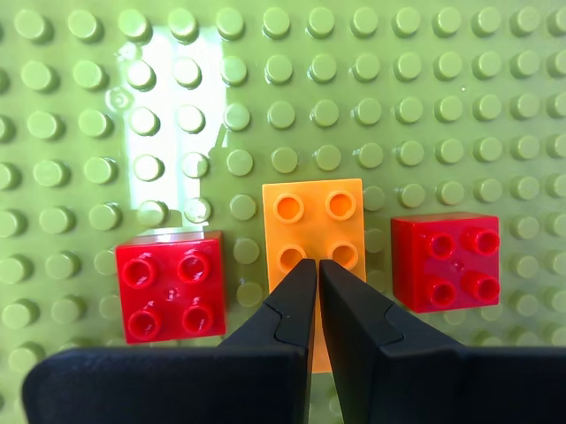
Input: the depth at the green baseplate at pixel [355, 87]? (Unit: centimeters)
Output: 12.6 cm from the camera.
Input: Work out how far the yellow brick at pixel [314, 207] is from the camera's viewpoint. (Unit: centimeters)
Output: The camera is 11.1 cm from the yellow brick at pixel [314, 207].
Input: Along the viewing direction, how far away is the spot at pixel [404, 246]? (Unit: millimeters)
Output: Its depth is about 123 mm.
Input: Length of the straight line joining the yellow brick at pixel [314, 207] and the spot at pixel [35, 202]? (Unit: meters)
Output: Roughly 0.095 m.
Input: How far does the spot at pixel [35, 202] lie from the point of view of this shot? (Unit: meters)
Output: About 0.118 m from the camera.
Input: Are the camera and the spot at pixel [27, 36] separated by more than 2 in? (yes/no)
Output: yes
